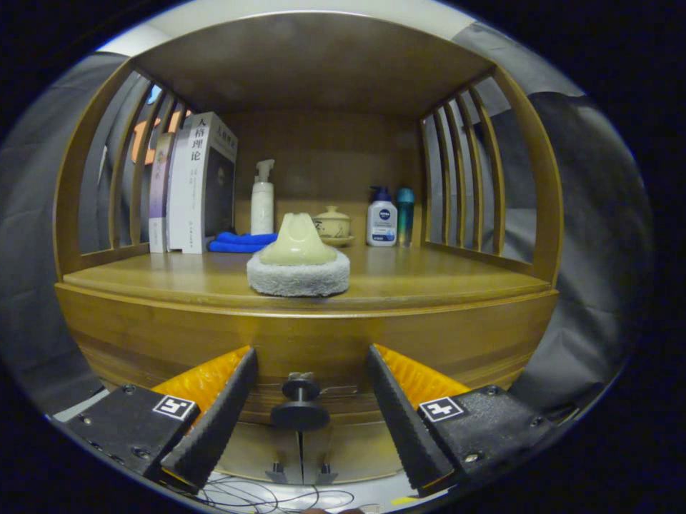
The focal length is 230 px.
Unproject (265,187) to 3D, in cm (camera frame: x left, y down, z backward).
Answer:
(14.7, -15.7, -41.1)

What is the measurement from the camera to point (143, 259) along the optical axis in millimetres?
226

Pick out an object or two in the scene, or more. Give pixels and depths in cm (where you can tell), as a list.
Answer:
- dark round knob [301, 408]
- small lidded pot [332, 225]: 40.7 cm
- blue cloth [239, 241]: 32.3 cm
- lotion bottle [381, 218]: 46.3 cm
- white pump bottle [262, 200]: 41.2 cm

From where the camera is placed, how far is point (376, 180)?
0.485 m

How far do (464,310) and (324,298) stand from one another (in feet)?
0.328

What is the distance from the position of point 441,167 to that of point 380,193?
14.8 cm

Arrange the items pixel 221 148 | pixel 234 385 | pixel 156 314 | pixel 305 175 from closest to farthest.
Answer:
pixel 234 385 < pixel 156 314 < pixel 221 148 < pixel 305 175

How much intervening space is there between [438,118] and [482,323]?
0.462 m

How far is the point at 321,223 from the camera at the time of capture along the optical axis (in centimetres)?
40.9

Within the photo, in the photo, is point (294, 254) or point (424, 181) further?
point (424, 181)

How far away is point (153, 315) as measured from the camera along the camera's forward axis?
112 millimetres

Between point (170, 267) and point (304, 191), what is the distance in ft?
1.112

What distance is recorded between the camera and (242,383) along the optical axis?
0.320 ft

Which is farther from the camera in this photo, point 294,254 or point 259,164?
point 259,164

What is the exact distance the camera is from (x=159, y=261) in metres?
0.216

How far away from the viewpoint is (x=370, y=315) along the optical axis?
13.4 centimetres

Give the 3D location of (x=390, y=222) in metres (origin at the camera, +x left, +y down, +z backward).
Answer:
(-0.099, -0.082, -0.467)

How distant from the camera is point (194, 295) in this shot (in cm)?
12.3
